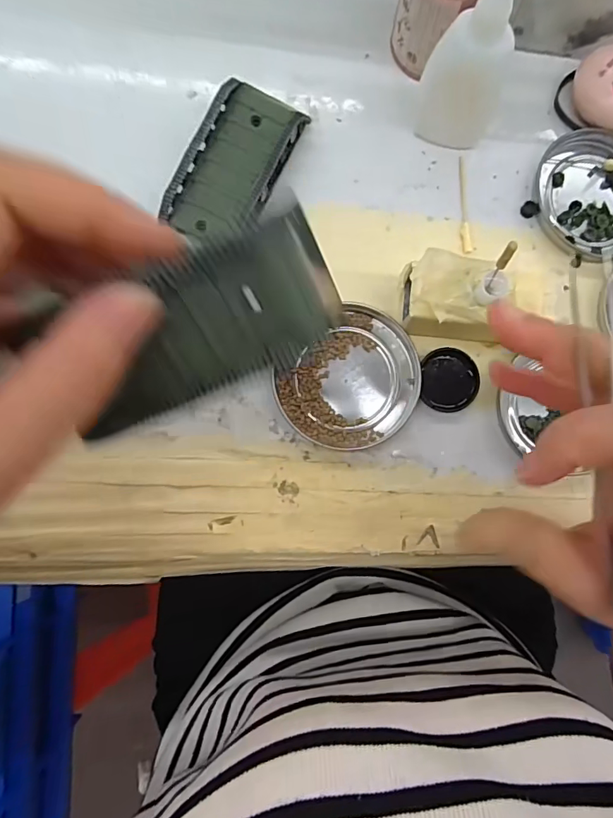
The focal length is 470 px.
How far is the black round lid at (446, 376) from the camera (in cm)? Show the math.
Endpoints: (448, 346), (448, 413)
Real size ~ 3.8 cm
Apparent size = 413 - 346 = 67 px
Distance from the camera = focal length * real size / apparent size = 470 * 3.8 / 67 = 26.7 cm
